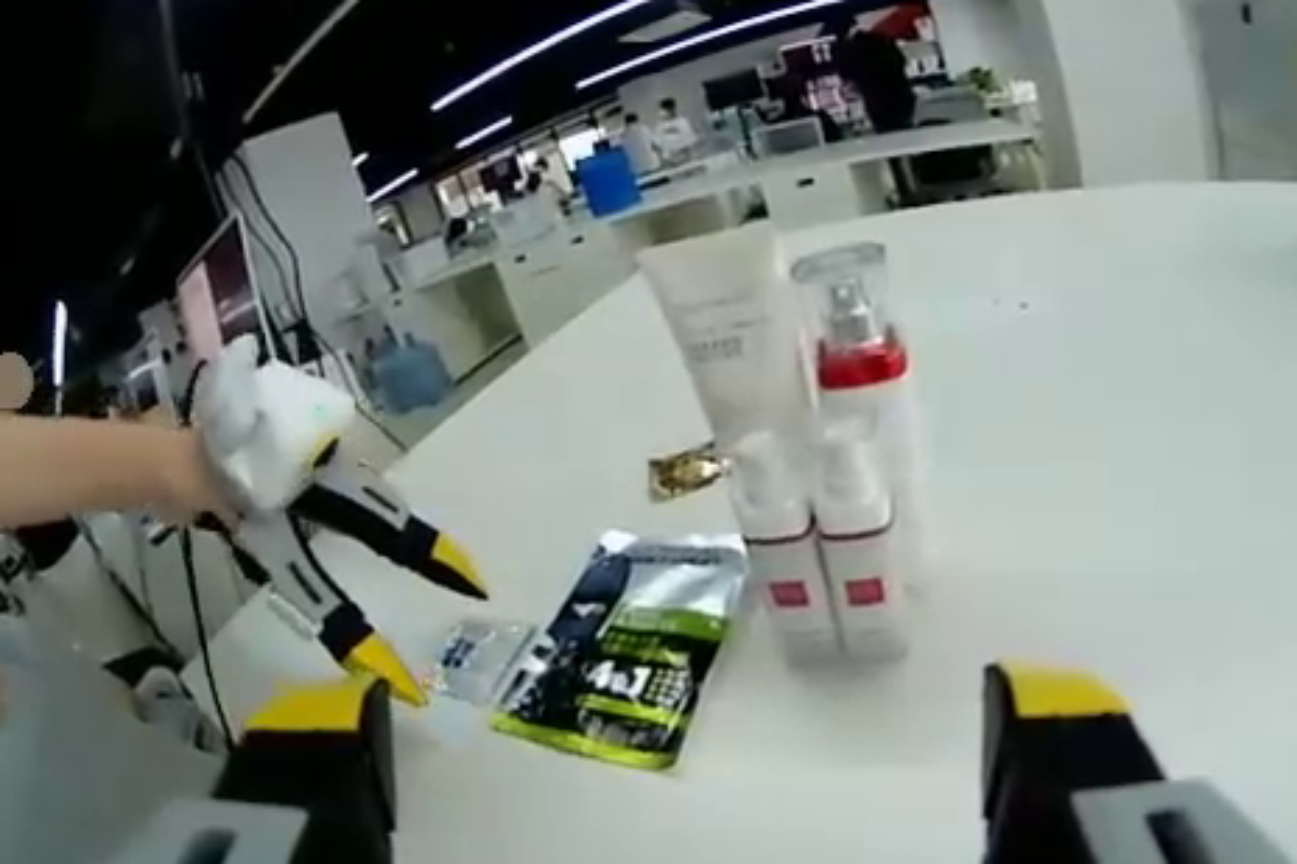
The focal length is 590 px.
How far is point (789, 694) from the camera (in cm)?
23.8
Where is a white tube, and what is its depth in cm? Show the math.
Position in the image: (719, 283)
Edges: (681, 351), (792, 323)
Apparent span = sqrt((792 - 681)^2 + (351 - 323)^2) = 114 px
True span: about 4.8 cm
Distance from the camera = focal length * true span / apparent span = 590 * 4.8 / 114 = 24.8 cm
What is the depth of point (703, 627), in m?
0.29
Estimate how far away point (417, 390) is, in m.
3.44
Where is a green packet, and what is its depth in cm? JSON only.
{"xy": [607, 686], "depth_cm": 26.9}
